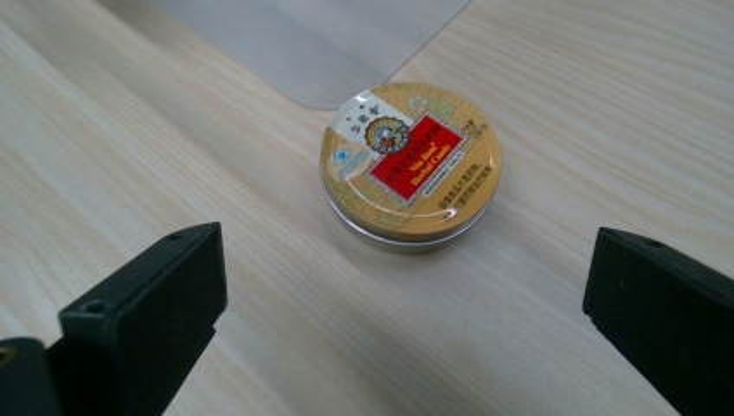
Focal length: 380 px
Of the round tin seen at (411, 165) and the spot at pixel (134, 162), the lower depth value goes to the round tin seen at (411, 165).
The picture puts the spot at pixel (438, 373) at a depth of 13.4 centimeters.
The picture puts the spot at pixel (585, 259) at a depth of 15.3 centimeters.
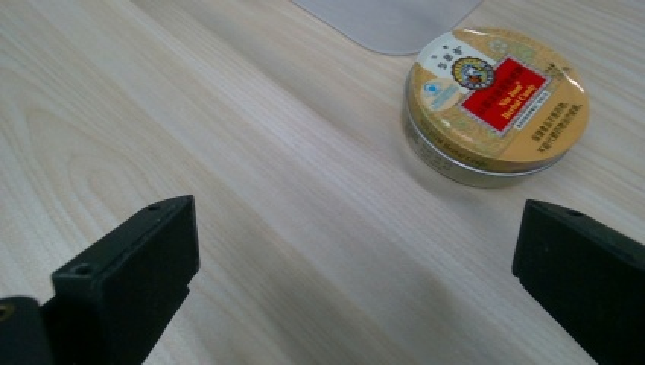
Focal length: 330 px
Of the spot at pixel (279, 20) and the tin seen at (493, 104), the lower depth value goes to the tin seen at (493, 104).
The picture puts the box seen at (388, 23) at a depth of 18.1 centimeters.
The picture puts the spot at pixel (107, 198) at a depth of 13.8 centimeters.
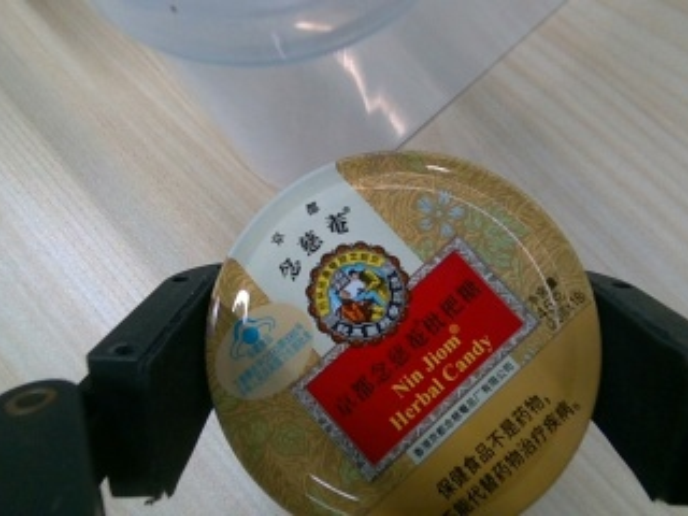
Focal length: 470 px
Of the round candy tin seen at (405, 342) and the spot at pixel (330, 67), the lower depth value goes to the round candy tin seen at (405, 342).
The picture puts the spot at pixel (166, 482) at a depth of 6.9 centimeters.
The picture puts the spot at pixel (392, 198) at a depth of 7.3 centimeters.
